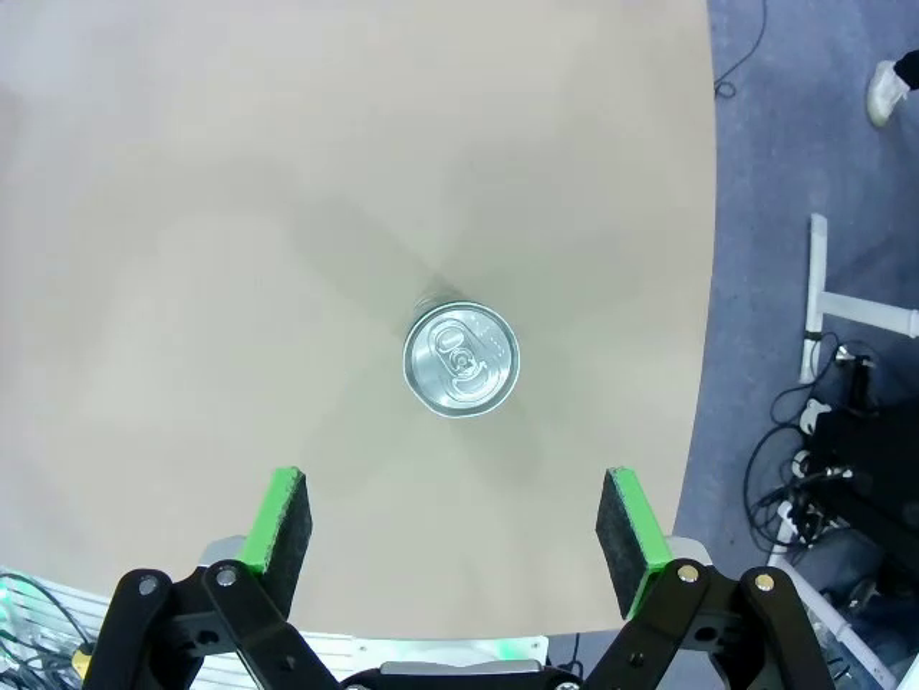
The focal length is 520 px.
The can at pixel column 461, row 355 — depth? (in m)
~0.233m.
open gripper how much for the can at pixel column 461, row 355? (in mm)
~52mm.
